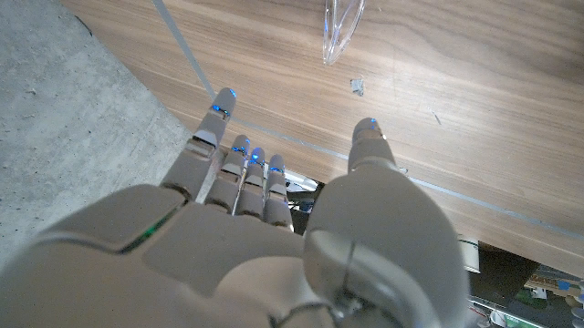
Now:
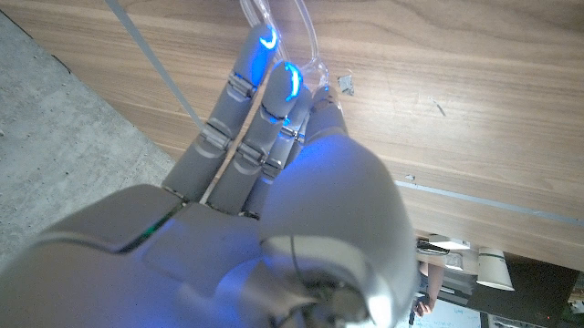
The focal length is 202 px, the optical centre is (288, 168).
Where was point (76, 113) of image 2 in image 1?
[96, 75]
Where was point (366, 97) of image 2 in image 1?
[373, 99]
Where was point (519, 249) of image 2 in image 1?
[490, 239]
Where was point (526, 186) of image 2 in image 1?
[502, 190]
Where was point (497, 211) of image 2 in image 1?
[476, 207]
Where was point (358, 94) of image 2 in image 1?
[366, 96]
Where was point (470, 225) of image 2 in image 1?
[451, 215]
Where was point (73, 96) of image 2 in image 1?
[94, 57]
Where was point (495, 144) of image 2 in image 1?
[480, 153]
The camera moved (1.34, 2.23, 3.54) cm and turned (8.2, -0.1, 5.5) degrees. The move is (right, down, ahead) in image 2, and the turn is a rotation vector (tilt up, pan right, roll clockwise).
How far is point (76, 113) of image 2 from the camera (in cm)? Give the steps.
Same point in image 1: (96, 75)
Lens distortion: small, but non-square pixels can throw off triangulation
Depth by eye ≈ 39.8 cm
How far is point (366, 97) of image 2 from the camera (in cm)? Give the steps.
Same point in image 1: (373, 99)
Lens distortion: small
Without the rotation = (373, 99) rotated by (-8.2, 0.1, -5.5) degrees = (365, 122)
Disparity in y = 122 - 97 = 25 px
Pixels from centre = 122 - 168 = -46 px
Depth = (focal length * move down - pixels from centre * move ahead) / disparity = (202 * 2.23 - (-46) * 3.54) / 25 = (450.46 - (-162.84)) / 25 = 613.3 / 25 = 24.5 cm
